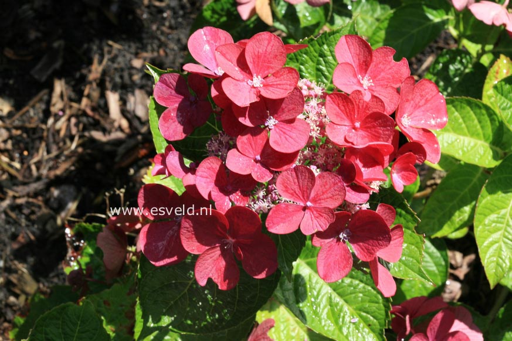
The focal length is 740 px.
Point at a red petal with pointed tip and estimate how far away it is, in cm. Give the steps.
Pixel: (368, 234)
Opposite edges: (366, 210), (370, 260)
Apparent size = sqrt((370 - 366)^2 + (260 - 210)^2) = 50 px
Actual size ≈ 2.3 cm
Distance = focal length * actual size / apparent size = 740 * 2.3 / 50 = 34.0 cm
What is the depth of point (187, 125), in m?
0.357
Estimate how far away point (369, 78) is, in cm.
35.5
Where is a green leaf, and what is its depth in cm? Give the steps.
Pixel: (196, 300)
Opposite edges: (139, 299), (266, 300)
Apparent size = sqrt((266 - 139)^2 + (300 - 299)^2) = 127 px
Actual size ≈ 6.5 cm
Distance = focal length * actual size / apparent size = 740 * 6.5 / 127 = 37.9 cm
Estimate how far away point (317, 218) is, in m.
0.332
